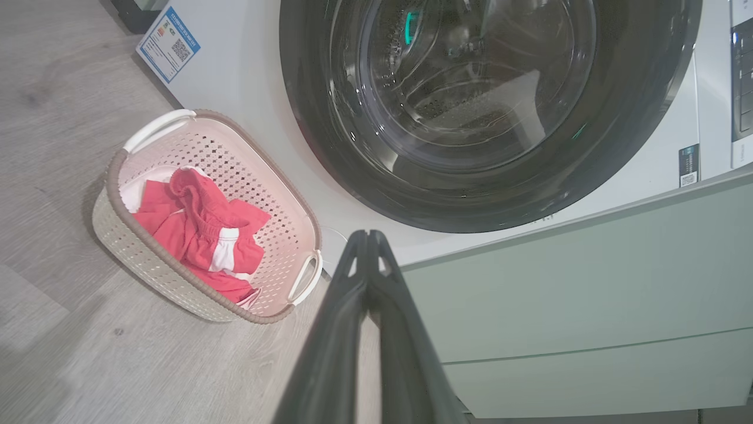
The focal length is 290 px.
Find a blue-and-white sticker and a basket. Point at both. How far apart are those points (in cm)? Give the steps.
Blue-and-white sticker: pixel (171, 46), depth: about 46.6 cm
Basket: pixel (189, 137), depth: about 43.5 cm
Offset across the image: about 17.5 cm
Depth offset = 46.6 - 43.5 = 3.1 cm
Distance = sqrt(offset across the image^2 + depth offset^2) = sqrt(17.5^2 + 3.1^2) = 17.8 cm
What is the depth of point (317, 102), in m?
0.428
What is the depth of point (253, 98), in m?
0.486
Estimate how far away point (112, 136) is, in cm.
44.4
